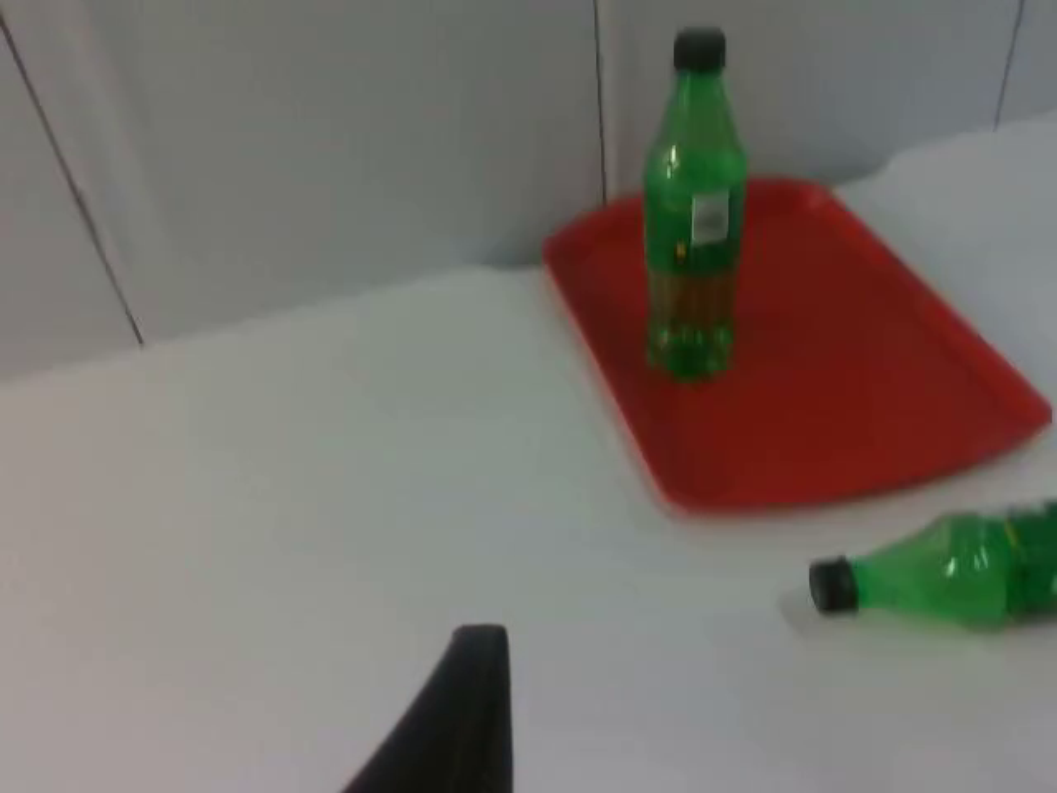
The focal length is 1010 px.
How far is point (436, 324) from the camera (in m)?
0.797
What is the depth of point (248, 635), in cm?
57.4
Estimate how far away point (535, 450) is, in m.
0.673
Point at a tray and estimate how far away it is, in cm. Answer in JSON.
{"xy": [861, 389], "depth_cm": 69.0}
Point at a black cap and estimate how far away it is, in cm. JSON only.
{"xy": [699, 45], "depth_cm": 56.9}
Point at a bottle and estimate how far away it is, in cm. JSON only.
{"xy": [696, 164], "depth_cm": 60.4}
